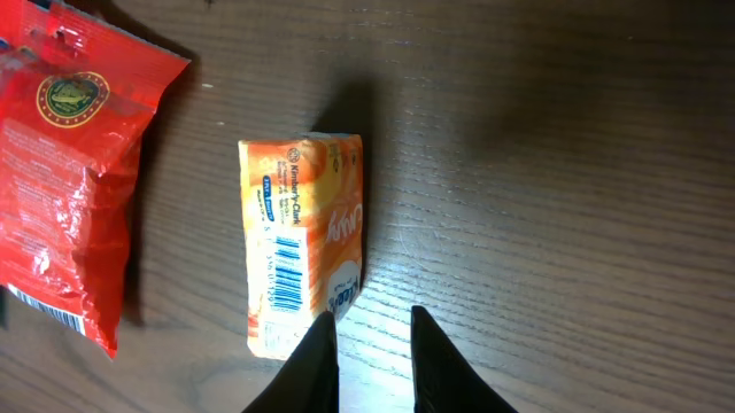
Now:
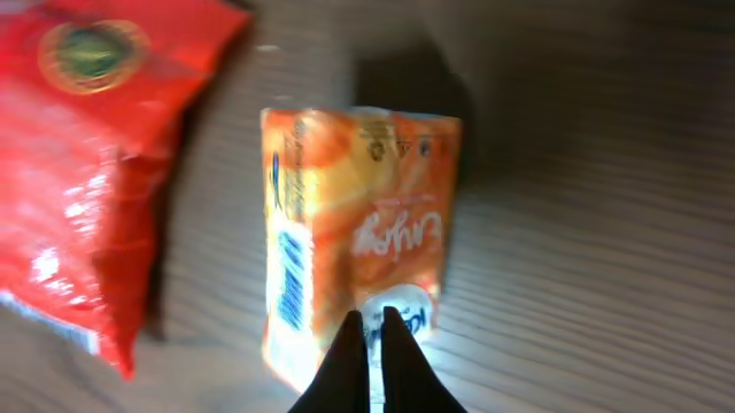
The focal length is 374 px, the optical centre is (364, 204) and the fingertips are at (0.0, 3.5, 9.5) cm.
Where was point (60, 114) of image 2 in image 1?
[47, 144]
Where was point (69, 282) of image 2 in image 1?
[59, 276]
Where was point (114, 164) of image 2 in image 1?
[90, 181]
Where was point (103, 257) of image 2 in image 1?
[85, 255]
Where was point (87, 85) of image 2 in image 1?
[67, 122]
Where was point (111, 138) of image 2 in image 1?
[87, 160]
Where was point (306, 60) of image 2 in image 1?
[239, 94]
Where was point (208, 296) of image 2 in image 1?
[177, 287]
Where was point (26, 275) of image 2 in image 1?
[27, 271]
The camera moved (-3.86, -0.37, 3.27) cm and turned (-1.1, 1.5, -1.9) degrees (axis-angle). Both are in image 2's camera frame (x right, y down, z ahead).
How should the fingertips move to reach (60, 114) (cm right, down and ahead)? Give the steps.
Match in image 1: (47, 144)
Lens distortion: small
Without the rotation = (47, 144) rotated by (1.1, -1.5, 1.9) degrees = (31, 124)
Shift in x = 31 − 60 = -29 px
Pixels from centre = 31 − 364 = -333 px
Depth = (focal length × move right − pixels from centre × move ahead) ÷ shift = (374 × (-3.86) − (-333) × 3.27) ÷ (-29) = (-1443.64 − (-1088.91)) ÷ (-29) = -354.73 ÷ (-29) = 12.2 cm
Right of the camera ≈ -10.1 cm
Down from the camera ≈ -3.0 cm
Offset = (right, down, depth) − fingertips = (-10.1, -3.0, 12.2) − (0.0, 3.5, 9.5) = (-10.1, -6.5, 2.7) cm
Between the fingers? no
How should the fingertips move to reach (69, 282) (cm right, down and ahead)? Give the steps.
Match in image 1: (59, 276)
Lens distortion: small
Without the rotation = (59, 276) rotated by (1.1, -1.5, 1.9) degrees = (41, 260)
Shift in x = 41 − 69 = -28 px
Pixels from centre = 41 − 364 = -323 px
Depth = (focal length × move right − pixels from centre × move ahead) ÷ shift = (374 × (-3.86) − (-323) × 3.27) ÷ (-28) = (-1443.64 − (-1056.21)) ÷ (-28) = -387.43 ÷ (-28) = 13.8 cm
Right of the camera ≈ -11.1 cm
Down from the camera ≈ 2.9 cm
Offset = (right, down, depth) − fingertips = (-11.1, 2.9, 13.8) − (0.0, 3.5, 9.5) = (-11.1, -0.6, 4.3) cm
Between the fingers? no
